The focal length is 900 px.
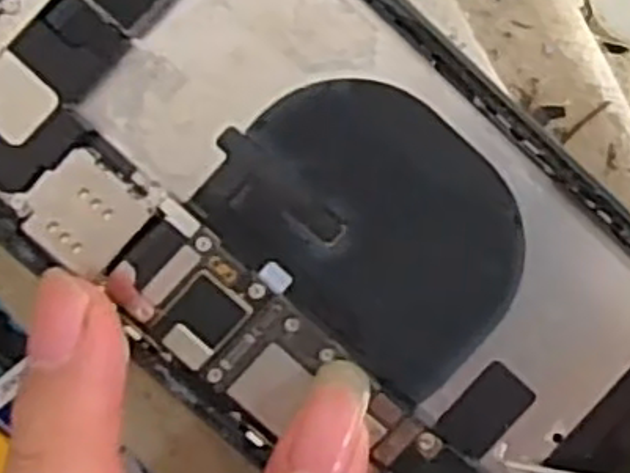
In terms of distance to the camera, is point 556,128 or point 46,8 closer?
point 46,8

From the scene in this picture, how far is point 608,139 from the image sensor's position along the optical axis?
205 mm

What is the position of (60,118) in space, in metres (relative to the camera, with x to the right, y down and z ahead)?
(-0.041, -0.020, 0.161)

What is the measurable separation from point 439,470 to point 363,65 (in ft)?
0.237

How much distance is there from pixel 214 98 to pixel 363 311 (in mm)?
45

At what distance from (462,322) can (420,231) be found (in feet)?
0.058

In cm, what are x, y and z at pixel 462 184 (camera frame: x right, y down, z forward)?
(2.6, -0.9, 15.6)

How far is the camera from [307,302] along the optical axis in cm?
16.1

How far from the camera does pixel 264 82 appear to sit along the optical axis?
0.160 metres

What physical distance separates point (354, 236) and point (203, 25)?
4.4 centimetres

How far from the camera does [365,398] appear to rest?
154 mm

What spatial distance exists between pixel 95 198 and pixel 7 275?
0.064 ft

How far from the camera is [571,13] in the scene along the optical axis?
20.7 cm

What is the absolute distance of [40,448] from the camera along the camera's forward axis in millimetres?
146

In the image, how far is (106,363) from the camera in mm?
153

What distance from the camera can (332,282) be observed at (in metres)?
0.161

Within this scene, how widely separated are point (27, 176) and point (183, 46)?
0.034 metres

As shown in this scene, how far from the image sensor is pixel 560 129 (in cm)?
20.6

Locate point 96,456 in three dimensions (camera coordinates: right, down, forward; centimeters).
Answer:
(-3.2, 3.4, 14.9)

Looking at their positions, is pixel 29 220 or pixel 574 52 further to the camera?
pixel 574 52
